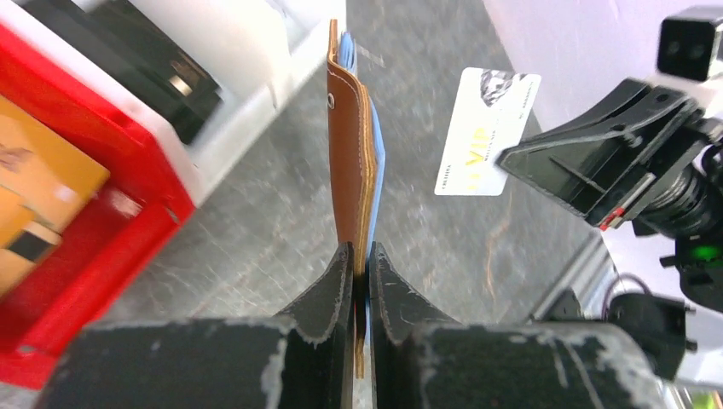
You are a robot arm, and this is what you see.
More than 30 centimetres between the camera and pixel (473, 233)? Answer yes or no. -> yes
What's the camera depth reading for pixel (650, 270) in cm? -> roughly 66.5 centimetres
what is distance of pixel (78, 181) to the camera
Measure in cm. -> roughly 20.4 centimetres
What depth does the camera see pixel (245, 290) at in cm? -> roughly 27.6 centimetres
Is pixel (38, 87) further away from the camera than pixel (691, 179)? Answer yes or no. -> no
